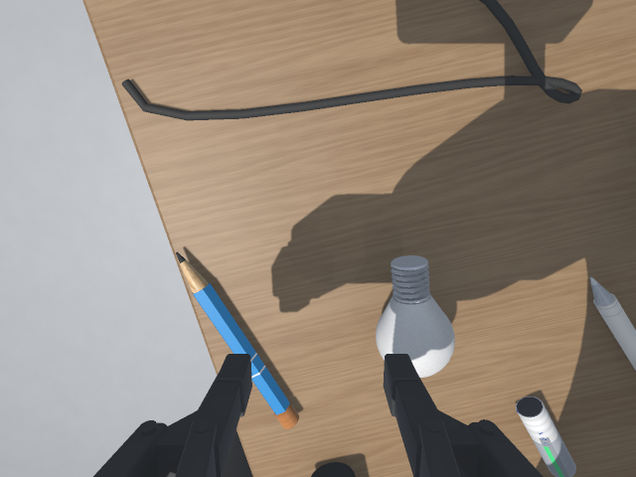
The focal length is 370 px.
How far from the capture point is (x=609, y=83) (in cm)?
16.3

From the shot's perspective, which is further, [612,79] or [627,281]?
[627,281]

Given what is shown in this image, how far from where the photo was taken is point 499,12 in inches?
5.94

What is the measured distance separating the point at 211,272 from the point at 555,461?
0.701ft

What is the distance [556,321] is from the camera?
0.20m

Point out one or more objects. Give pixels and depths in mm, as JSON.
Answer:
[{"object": "battery", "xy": [546, 436], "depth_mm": 197}, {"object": "pencil", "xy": [238, 344], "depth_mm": 181}, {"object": "bulb", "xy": [414, 319], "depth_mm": 159}]

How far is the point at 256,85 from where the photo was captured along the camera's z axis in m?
0.16

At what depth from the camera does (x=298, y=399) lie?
0.20 metres

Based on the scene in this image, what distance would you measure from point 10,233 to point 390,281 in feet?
4.16

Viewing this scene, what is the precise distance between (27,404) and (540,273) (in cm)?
157.4

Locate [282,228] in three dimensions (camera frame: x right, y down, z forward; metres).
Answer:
(-0.017, -0.005, 0.176)

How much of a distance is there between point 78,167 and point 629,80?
117.3 centimetres

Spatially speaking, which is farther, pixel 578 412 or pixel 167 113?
pixel 578 412

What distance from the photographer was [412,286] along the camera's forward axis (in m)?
0.16

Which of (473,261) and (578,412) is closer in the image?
(473,261)

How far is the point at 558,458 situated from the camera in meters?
0.20

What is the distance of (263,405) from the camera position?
0.667 feet

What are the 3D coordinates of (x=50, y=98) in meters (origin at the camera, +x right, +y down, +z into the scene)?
(-0.703, -0.366, 0.962)
